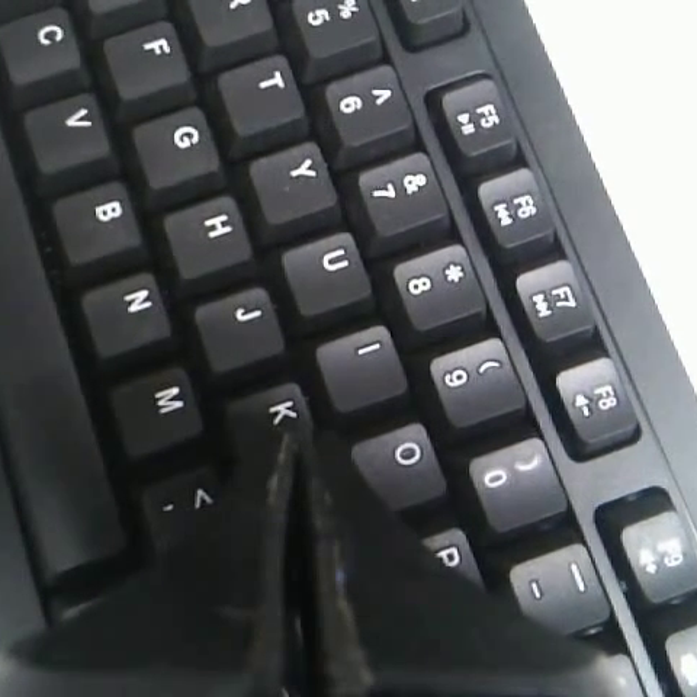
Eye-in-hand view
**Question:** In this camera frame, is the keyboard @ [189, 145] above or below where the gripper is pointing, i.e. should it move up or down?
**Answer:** up

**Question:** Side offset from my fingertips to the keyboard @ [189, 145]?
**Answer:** 2.0 cm to the left

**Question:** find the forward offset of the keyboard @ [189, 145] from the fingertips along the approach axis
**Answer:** 4.2 cm

